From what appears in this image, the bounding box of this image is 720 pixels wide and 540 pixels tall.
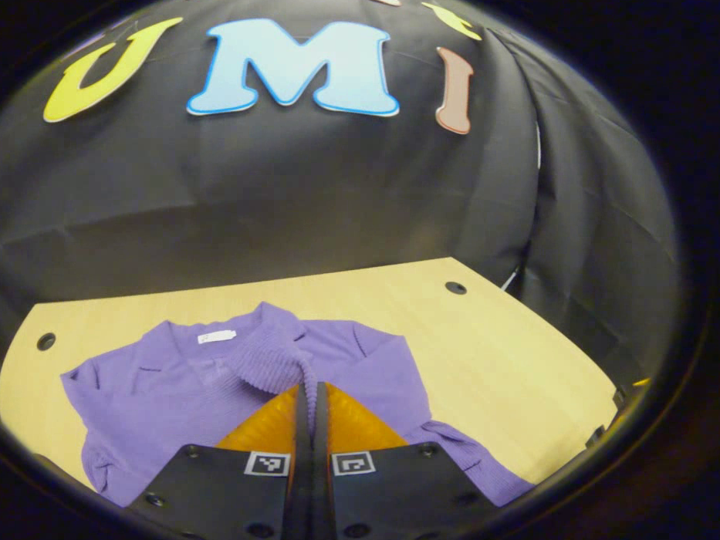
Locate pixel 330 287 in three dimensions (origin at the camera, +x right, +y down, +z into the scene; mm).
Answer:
(-55, 38, 465)

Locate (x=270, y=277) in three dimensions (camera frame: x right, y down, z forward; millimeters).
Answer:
(-183, 17, 483)

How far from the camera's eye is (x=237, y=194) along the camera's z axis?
36.6 cm

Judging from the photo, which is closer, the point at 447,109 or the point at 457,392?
the point at 457,392

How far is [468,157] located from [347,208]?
0.355 metres

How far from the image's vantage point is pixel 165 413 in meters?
0.148

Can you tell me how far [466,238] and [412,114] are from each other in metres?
0.410

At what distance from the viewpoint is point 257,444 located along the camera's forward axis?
69mm

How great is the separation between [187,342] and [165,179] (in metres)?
0.307

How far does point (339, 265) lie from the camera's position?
0.541m

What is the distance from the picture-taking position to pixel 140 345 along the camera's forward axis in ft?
0.709

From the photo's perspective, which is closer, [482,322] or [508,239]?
[482,322]

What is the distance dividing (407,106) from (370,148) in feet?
0.468

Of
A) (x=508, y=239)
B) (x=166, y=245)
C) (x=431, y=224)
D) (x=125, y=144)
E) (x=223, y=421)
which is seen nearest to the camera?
(x=223, y=421)

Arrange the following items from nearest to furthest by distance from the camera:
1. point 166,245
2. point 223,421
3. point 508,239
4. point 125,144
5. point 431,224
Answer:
point 223,421 < point 125,144 < point 166,245 < point 431,224 < point 508,239

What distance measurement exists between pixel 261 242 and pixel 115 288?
1.188 ft

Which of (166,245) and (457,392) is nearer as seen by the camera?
(457,392)

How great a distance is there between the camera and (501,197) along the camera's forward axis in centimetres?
64.1

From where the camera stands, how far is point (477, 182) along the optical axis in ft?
1.876

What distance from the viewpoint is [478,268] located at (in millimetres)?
747

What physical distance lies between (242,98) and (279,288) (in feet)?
1.318

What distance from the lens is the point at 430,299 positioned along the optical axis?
0.461 m

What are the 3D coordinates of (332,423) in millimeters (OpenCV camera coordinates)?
(-9, 81, 94)
